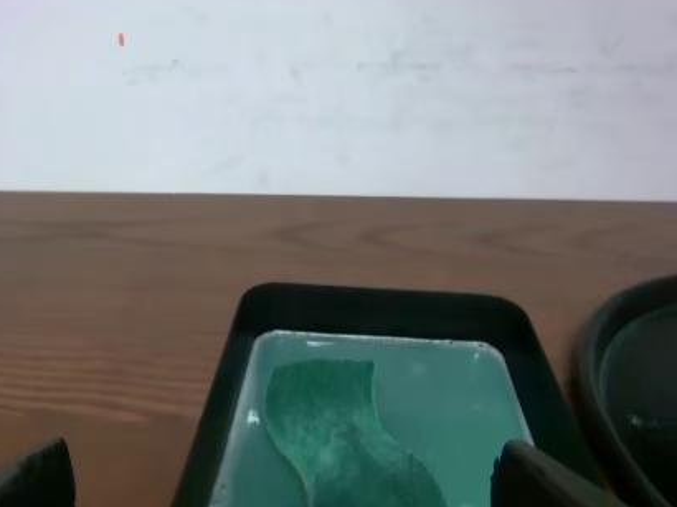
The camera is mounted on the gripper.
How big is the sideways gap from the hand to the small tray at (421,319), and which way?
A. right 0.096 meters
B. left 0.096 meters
A
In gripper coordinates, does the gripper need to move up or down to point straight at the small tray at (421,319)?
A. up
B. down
B
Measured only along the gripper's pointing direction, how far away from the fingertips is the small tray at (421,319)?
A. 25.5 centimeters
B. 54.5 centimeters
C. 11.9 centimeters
A
